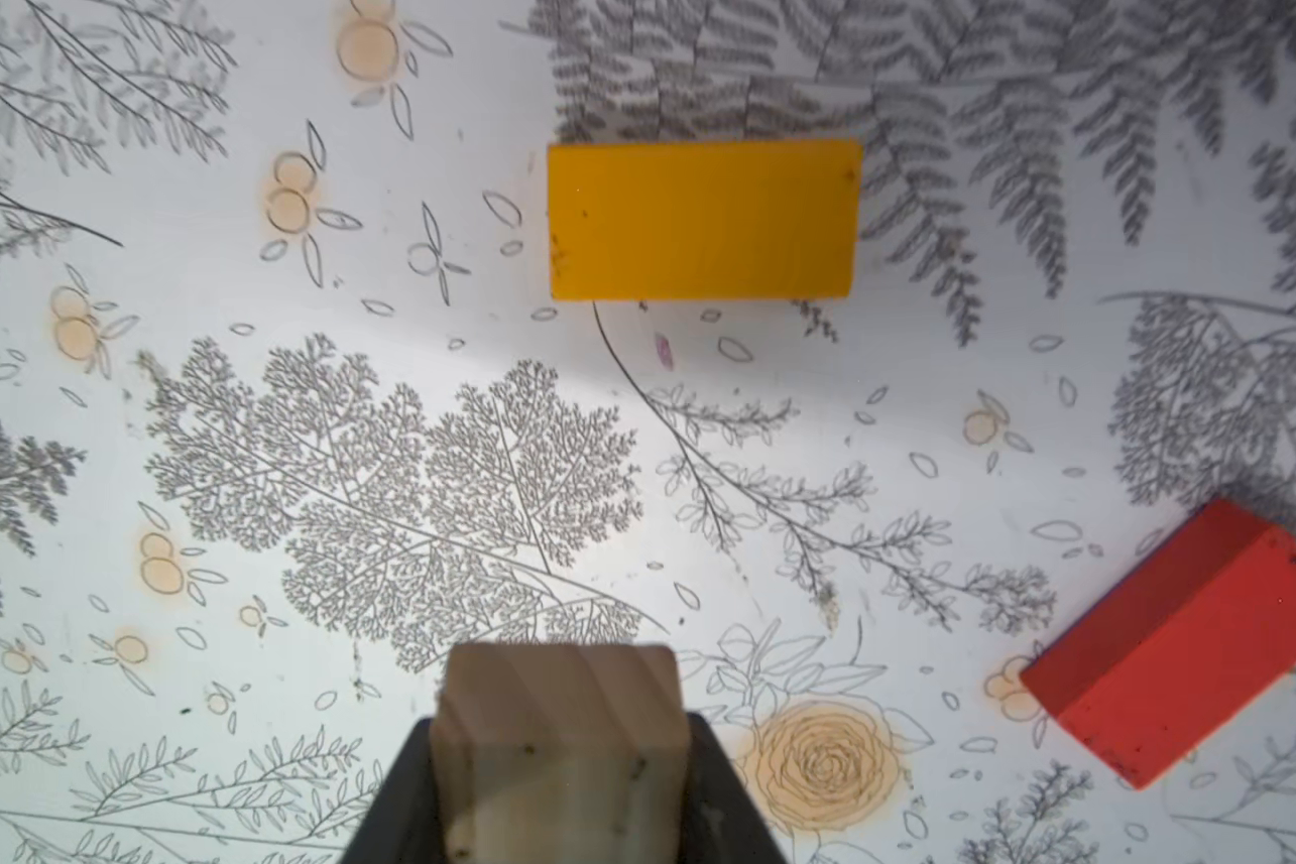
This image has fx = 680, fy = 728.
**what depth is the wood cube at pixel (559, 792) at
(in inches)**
3.1

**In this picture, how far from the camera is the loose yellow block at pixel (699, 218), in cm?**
13.4

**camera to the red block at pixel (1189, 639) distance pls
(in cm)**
14.9

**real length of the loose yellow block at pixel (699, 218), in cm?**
6.0

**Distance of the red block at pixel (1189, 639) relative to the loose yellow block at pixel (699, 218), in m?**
0.140

